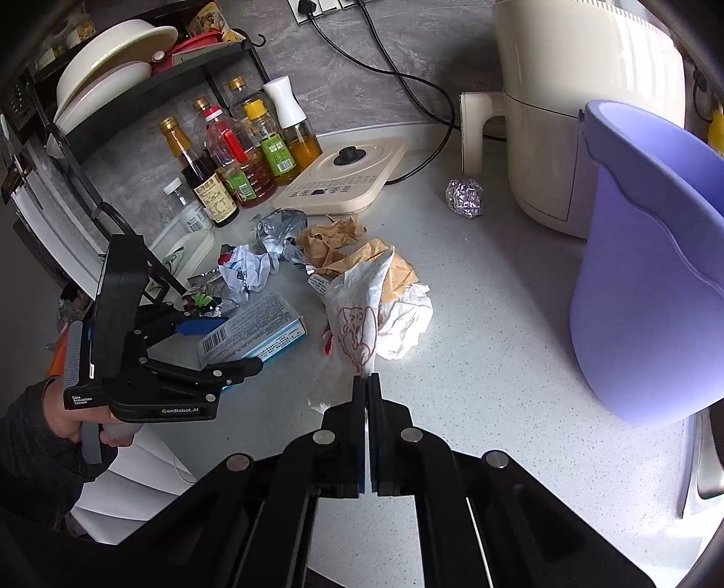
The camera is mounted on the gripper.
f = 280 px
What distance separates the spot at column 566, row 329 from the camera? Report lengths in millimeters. 179 millimeters
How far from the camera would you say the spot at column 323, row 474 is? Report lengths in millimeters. 68 millimeters
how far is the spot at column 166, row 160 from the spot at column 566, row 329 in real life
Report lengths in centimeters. 69.2 centimeters
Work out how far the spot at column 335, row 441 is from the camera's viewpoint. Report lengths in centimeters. 7.6 centimeters
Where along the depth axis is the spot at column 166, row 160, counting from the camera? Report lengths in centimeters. 40.6 centimeters
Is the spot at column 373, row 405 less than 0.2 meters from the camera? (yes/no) yes
